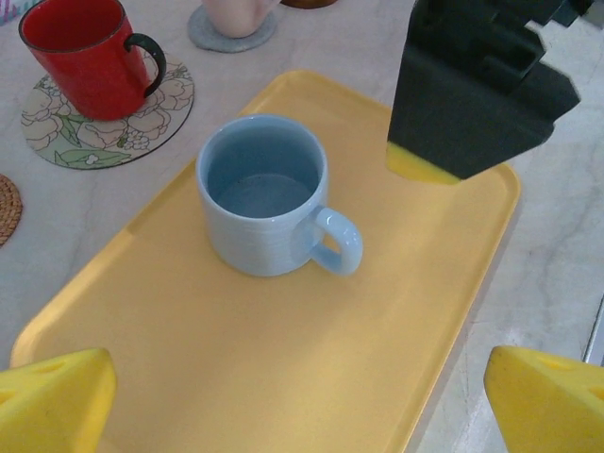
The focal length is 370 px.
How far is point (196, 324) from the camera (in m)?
0.284
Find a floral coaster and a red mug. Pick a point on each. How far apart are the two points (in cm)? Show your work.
Floral coaster: at (142, 127), depth ~ 37.8 cm
Red mug: at (80, 57), depth ~ 30.9 cm
Difference in the image plane ~ 4.9 cm
Depth difference = 37.8 - 30.9 = 6.9 cm
Total distance = sqrt(difference in the image plane**2 + depth difference**2) = sqrt(4.9**2 + 6.9**2) = 8.5 cm
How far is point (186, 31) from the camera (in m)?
0.455
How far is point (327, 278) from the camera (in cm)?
30.2
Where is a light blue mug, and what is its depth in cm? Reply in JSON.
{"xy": [269, 202], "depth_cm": 32.8}
